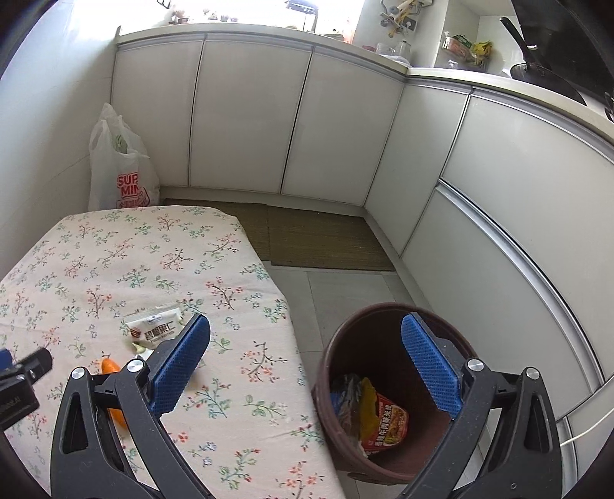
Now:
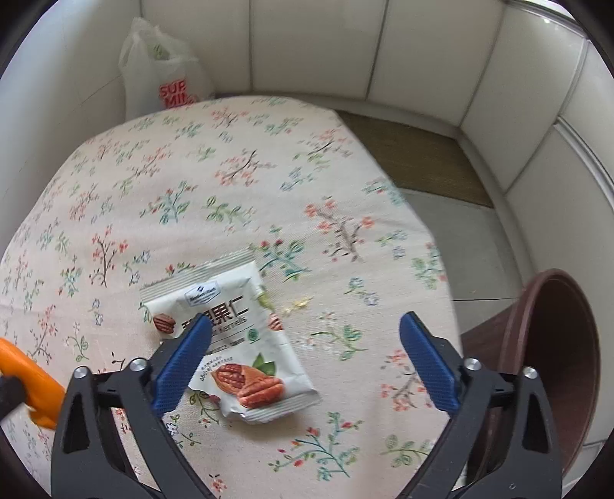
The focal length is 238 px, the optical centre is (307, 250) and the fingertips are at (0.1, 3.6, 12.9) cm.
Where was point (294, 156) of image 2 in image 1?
[204, 253]
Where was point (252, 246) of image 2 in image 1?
[178, 301]
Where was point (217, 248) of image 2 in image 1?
[161, 301]
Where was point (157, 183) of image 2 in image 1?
[126, 263]
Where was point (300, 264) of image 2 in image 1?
[201, 309]
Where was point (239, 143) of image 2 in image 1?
[173, 243]
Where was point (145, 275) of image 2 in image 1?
[123, 313]
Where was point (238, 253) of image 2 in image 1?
[171, 303]
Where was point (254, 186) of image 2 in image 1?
[180, 271]
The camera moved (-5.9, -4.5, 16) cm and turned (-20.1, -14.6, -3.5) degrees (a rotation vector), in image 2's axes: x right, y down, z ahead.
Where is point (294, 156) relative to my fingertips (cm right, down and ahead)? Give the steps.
Same point in image 1: (204, 253)
Lens distortion: too large to triangulate
Depth by eye ≈ 22.2 cm
Right of the camera ≈ -1.3 cm
Down from the camera ≈ -9.3 cm
From the fingertips = (right, down, depth) - fingertips = (-1.3, -9.3, 22.2) - (0.1, 3.6, 12.9) = (-1.4, -12.9, 9.3) cm
Between the fingers? no
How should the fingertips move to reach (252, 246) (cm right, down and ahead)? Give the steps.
Same point in image 1: (178, 301)
Lens distortion: too large to triangulate
Depth by eye ≈ 16.4 cm
Right of the camera = (x - centre x) * depth / focal length = (252 - 307) * 16.4 / 238 = -3.8 cm
Down from the camera = (y - centre y) * depth / focal length = (246 - 250) * 16.4 / 238 = -0.3 cm
From the fingertips = (right, down, depth) - fingertips = (-3.8, -0.3, 16.4) - (0.1, 3.6, 12.9) = (-3.9, -3.9, 3.5) cm
Between the fingers? no
